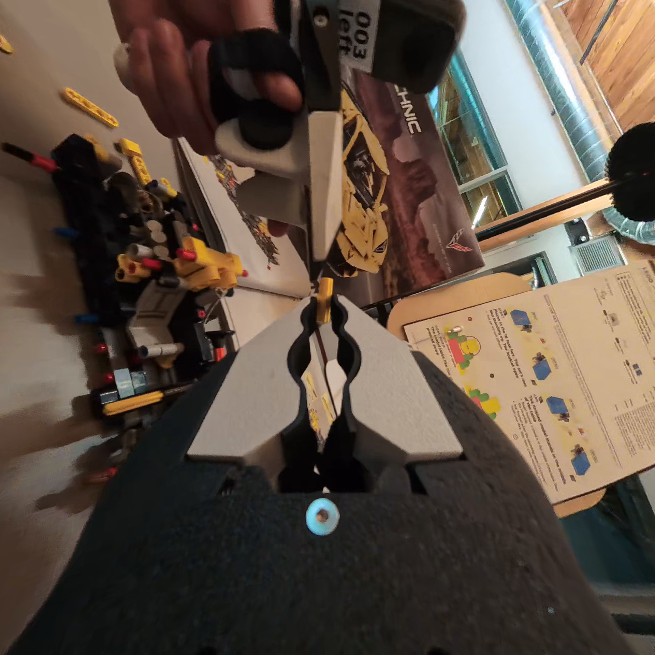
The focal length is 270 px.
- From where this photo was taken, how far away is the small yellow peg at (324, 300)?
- about 5.6 in
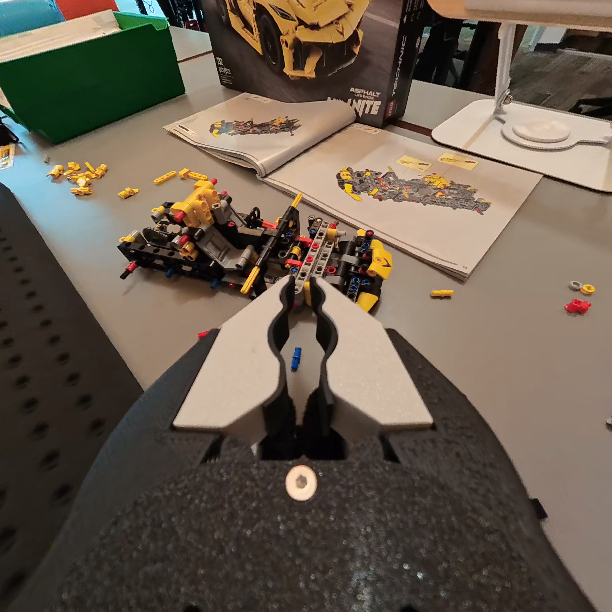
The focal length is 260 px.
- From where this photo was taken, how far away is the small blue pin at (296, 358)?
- about 7.3 in
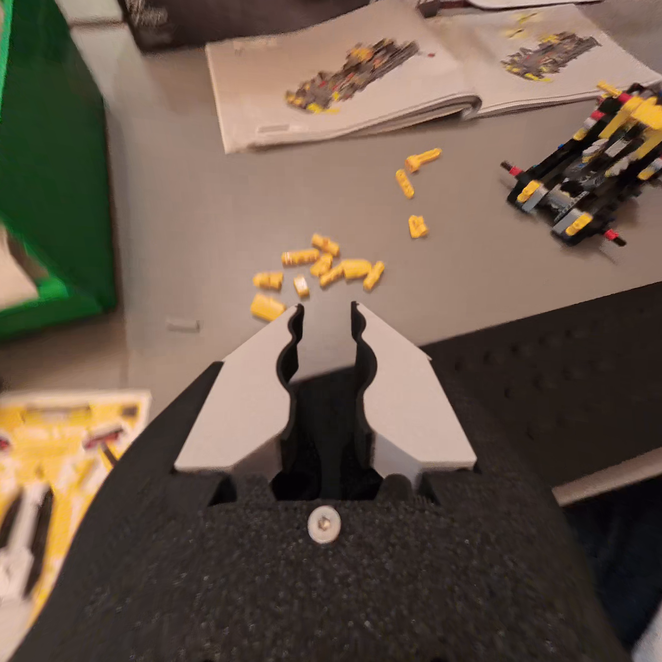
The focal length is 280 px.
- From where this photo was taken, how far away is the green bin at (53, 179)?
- about 6.5 in
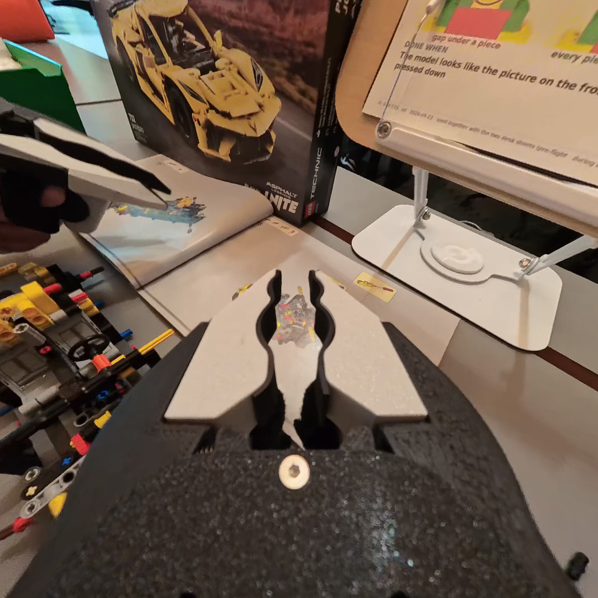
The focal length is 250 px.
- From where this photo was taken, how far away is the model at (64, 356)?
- about 6.7 in
